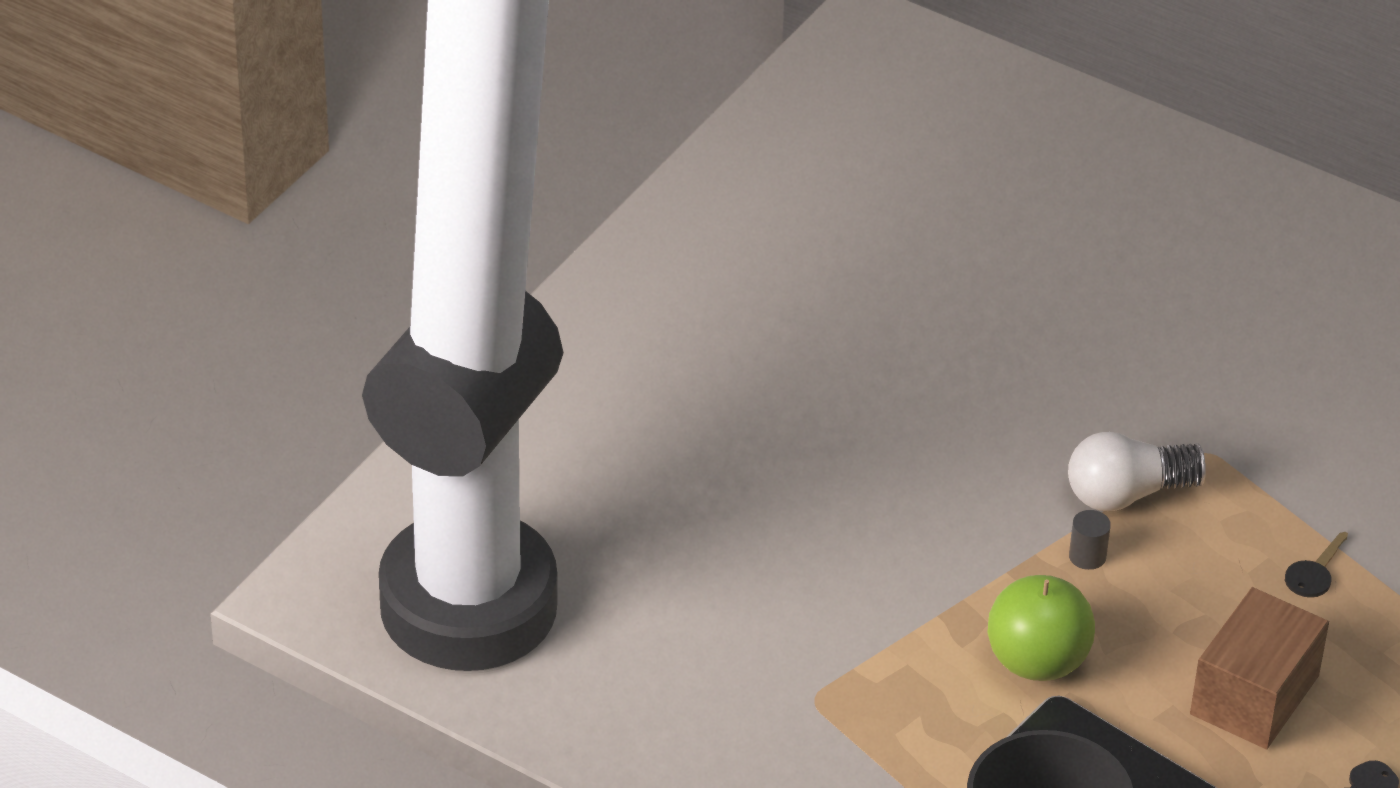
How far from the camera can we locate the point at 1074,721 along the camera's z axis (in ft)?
7.522

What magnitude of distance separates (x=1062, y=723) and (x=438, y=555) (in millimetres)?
356

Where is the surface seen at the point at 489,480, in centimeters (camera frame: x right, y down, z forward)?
(-11.4, 4.7, 224.7)

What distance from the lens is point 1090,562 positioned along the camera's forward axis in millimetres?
2383

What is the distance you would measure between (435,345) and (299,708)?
1.214 m

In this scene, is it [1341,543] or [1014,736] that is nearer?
[1014,736]

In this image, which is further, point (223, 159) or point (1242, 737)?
point (223, 159)

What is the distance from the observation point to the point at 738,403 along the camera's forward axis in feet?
8.138

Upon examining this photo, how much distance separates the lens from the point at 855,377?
98.38 inches

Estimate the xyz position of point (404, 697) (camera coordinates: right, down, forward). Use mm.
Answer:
(-164, 168, 2306)

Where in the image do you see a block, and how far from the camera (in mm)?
(1259, 667), 2273 mm

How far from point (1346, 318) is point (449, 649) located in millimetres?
616

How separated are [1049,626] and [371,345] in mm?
1455

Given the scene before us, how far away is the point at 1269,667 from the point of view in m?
2.273

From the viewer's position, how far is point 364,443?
356.2 centimetres

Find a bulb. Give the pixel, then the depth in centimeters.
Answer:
(1130, 469), 239.3 centimeters

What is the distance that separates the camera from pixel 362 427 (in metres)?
3.576

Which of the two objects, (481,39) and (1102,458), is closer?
(481,39)

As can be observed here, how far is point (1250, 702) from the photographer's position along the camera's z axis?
7.464ft
